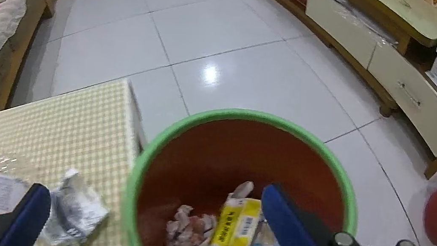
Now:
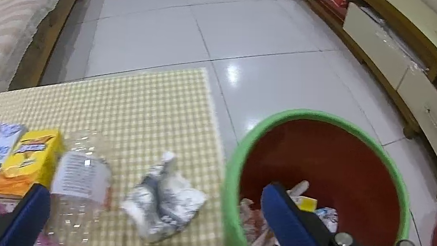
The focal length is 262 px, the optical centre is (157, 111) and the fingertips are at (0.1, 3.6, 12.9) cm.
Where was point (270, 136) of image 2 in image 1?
[181, 142]
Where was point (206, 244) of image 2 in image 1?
out of view
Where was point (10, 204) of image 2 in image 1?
out of view
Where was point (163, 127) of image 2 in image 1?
[87, 142]
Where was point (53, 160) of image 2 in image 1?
out of view
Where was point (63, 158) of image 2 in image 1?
out of view
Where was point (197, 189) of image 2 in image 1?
[103, 202]
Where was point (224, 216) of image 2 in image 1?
[125, 229]
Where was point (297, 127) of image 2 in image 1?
[217, 128]
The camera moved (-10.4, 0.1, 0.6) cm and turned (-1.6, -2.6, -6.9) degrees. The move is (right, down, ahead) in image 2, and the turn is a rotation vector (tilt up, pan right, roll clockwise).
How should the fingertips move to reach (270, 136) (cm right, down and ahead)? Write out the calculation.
Same point in image 1: (181, 142)
Lens distortion: too large to triangulate
Depth ≈ 30.3 cm
Right of the camera ≈ 14.0 cm
Down from the camera ≈ 3.1 cm
From the fingertips = (right, down, depth) - fingertips = (14.0, 3.1, 30.3) - (0.1, 3.6, 12.9) = (13.9, -0.5, 17.4) cm
Would the fingertips close on that exact spot? no
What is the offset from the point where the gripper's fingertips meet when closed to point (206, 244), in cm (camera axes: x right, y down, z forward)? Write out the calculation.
Same point in image 1: out of view, so can't triangulate
Depth ≈ 24.5 cm
Right of the camera ≈ 5.1 cm
Down from the camera ≈ 14.0 cm
From the fingertips = (right, down, depth) - fingertips = (5.1, 14.0, 24.5) - (0.1, 3.6, 12.9) = (5.0, 10.4, 11.6) cm
Would the fingertips close on that exact spot? no
